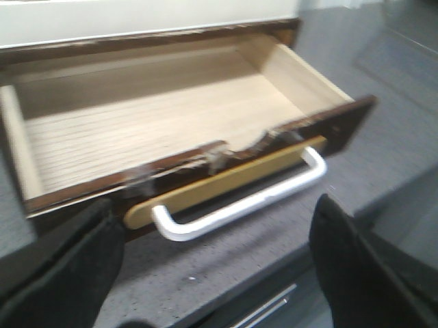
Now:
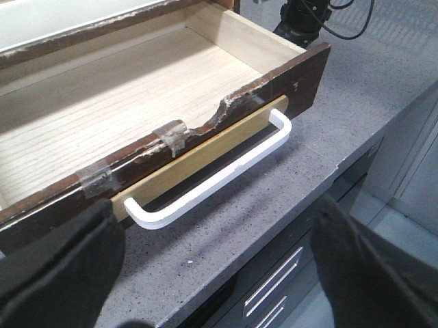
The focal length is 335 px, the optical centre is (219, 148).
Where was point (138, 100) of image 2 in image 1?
[179, 110]
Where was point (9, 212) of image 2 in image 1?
[53, 197]
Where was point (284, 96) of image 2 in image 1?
[323, 138]
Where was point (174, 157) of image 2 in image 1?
[209, 175]
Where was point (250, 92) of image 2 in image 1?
[296, 128]
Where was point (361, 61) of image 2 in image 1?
[392, 117]
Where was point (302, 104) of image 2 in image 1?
[336, 149]
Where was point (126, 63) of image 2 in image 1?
[173, 73]
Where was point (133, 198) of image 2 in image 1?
[163, 206]
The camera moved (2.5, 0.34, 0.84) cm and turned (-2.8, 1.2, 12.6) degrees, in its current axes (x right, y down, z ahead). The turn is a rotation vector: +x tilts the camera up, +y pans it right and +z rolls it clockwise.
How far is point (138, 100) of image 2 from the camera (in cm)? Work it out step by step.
Same point in image 1: (179, 110)
Lens distortion: small
With the camera's turn undone = (179, 110) rotated by (2.8, -1.2, -12.6) degrees = (162, 104)
Shift in x = 162 - 138 = 24 px
Pixels from centre = 162 - 219 = -57 px
Depth = (focal length * move right - pixels from centre * move ahead) / shift = (335 * 2.5 - (-57) * 0.84) / 24 = (837.5 - (-47.88)) / 24 = 885.38 / 24 = 36.9 cm
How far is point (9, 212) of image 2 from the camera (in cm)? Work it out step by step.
Same point in image 1: (53, 197)
Lens distortion: small
With the camera's turn undone = (53, 197) rotated by (2.8, -1.2, -12.6) degrees = (59, 217)
Shift in x = 59 - 9 = 50 px
Pixels from centre = 59 - 219 = -160 px
Depth = (focal length * move right - pixels from centre * move ahead) / shift = (335 * 2.5 - (-160) * 0.84) / 50 = (837.5 - (-134.4)) / 50 = 971.9 / 50 = 19.4 cm
